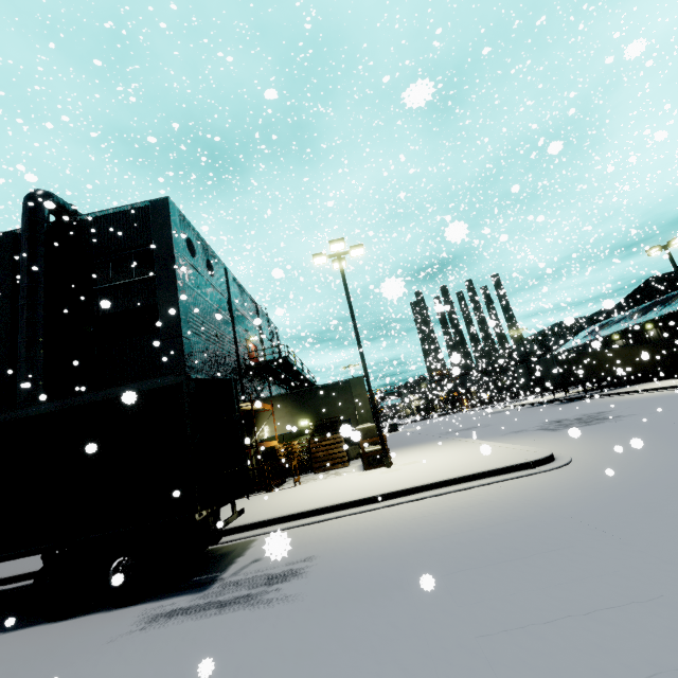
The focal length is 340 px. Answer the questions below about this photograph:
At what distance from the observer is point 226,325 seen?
22641 millimetres

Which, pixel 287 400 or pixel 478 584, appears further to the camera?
pixel 287 400

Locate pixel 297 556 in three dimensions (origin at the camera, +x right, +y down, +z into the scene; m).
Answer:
(-0.82, 4.27, 6.64)

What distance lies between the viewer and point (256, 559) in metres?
6.99

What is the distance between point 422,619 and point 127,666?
11.9 ft

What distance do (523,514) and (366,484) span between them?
5761 millimetres

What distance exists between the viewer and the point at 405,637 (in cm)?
352

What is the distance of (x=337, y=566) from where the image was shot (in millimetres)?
5773

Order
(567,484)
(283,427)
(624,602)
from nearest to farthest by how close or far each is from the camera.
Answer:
(624,602) < (567,484) < (283,427)

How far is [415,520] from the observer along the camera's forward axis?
723cm

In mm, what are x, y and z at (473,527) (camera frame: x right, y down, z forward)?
(2429, 3408, 6145)

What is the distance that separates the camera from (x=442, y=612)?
12.5 ft

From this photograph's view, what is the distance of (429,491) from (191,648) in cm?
660

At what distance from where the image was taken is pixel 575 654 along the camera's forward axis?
2834mm

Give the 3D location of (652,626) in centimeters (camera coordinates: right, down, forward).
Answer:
(272, 250, 295)

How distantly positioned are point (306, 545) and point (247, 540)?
2.22 meters

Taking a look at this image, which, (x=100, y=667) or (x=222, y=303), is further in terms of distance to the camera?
(x=222, y=303)

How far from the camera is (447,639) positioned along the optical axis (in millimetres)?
3352

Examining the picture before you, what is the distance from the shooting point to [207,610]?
516cm

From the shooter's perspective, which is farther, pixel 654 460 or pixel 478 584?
pixel 654 460

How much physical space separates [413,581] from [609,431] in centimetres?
1195

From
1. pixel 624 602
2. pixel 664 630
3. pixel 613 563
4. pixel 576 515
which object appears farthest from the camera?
pixel 576 515

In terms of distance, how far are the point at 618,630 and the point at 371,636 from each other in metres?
2.30
